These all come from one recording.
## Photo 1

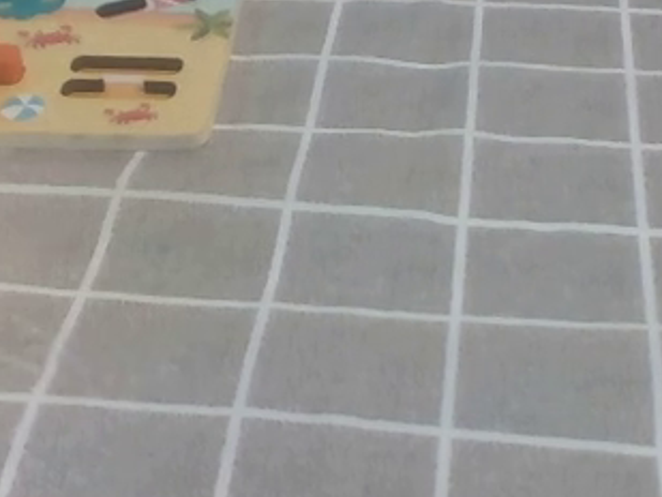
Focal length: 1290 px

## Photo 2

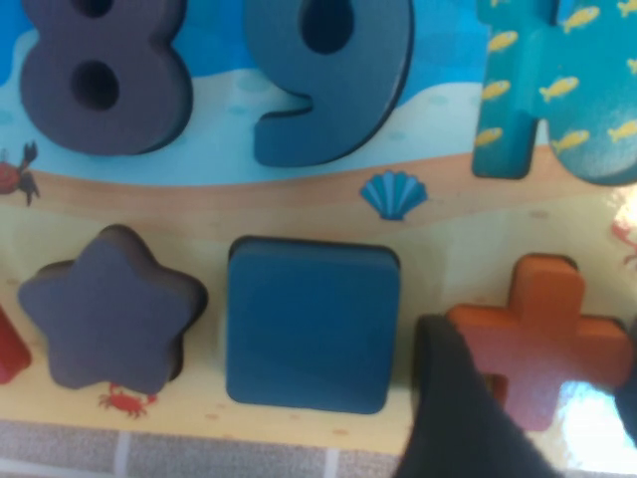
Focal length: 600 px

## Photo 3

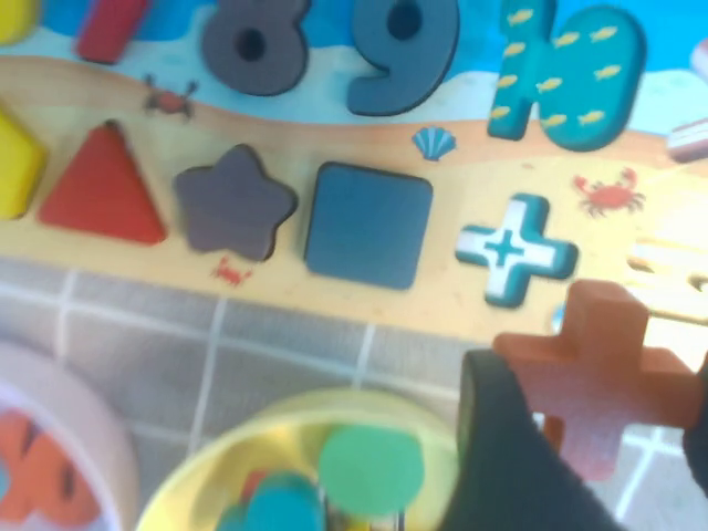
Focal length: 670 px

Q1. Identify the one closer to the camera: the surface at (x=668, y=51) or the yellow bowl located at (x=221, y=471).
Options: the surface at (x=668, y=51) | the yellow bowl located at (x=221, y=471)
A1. the surface at (x=668, y=51)

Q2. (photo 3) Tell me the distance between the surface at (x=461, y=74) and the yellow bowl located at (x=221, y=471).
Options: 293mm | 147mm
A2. 147mm

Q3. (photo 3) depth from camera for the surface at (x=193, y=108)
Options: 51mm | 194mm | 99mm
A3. 194mm

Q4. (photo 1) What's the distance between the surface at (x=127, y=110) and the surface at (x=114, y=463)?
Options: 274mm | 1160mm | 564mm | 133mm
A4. 133mm

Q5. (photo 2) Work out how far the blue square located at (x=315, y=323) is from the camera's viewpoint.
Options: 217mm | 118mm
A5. 118mm

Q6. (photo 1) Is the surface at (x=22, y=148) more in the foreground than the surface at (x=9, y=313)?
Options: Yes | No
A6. No

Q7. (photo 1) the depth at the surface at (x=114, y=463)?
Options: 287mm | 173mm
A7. 287mm

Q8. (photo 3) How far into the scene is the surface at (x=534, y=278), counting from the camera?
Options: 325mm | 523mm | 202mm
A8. 202mm

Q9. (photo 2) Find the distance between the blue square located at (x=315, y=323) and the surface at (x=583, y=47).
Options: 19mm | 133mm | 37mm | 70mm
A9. 70mm

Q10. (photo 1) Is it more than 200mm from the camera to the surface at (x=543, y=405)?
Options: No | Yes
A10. Yes

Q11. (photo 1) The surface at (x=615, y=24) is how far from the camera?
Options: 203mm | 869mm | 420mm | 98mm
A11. 420mm

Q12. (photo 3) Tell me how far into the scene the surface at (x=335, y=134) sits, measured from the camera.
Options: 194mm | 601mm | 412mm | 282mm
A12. 194mm

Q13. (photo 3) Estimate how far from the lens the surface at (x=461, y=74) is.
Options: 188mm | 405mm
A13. 188mm

